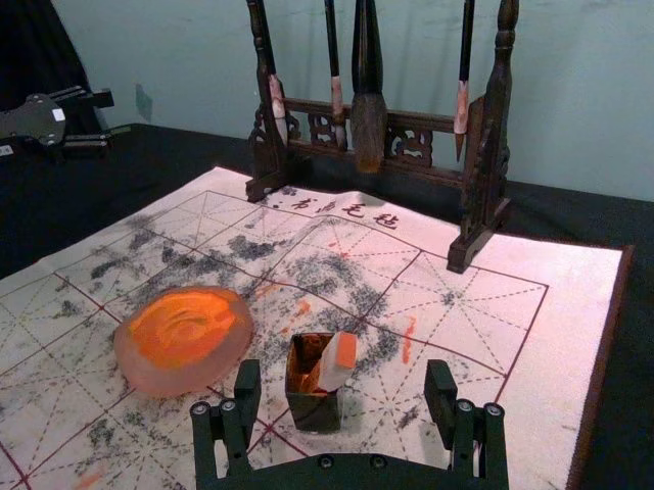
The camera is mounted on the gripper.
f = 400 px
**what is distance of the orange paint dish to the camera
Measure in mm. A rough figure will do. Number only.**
276

